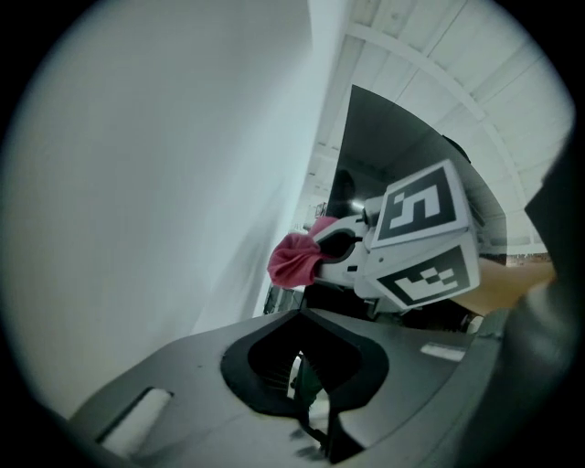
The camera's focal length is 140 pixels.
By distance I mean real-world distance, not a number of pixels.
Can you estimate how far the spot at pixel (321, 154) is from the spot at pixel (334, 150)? 0.22m
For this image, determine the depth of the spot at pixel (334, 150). 1.99m
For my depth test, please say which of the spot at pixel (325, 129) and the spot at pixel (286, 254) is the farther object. the spot at pixel (325, 129)
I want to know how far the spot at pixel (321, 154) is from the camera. 2.01m
